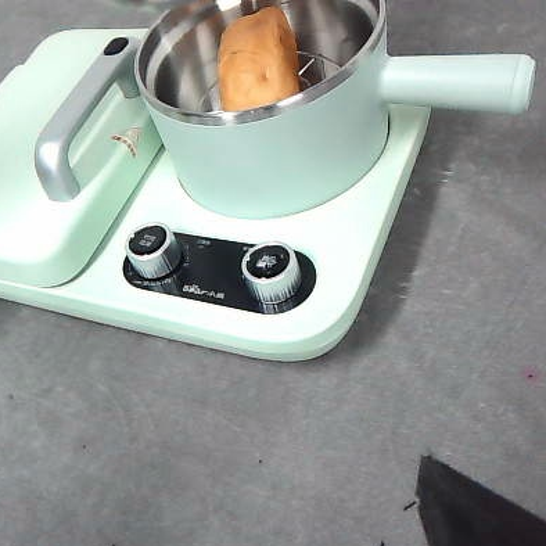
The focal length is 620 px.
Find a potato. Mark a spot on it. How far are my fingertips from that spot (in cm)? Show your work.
Where the fingertips would meet: at (208, 480), depth ≈ 12.3 cm
Potato: at (258, 60), depth ≈ 38.3 cm
Forward = object depth − fingertip depth = 38.3 − 12.3 = 26.0 cm
Right of the fingertips ≈ 3.2 cm
Down from the fingertips ≈ -19.5 cm
Straight-line distance = √(forward² + right² + down²) = √(26.0² + 3.2² + (-19.5)²) = 32.7 cm
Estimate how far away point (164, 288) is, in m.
0.405
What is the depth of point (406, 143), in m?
0.419
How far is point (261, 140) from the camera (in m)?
0.362
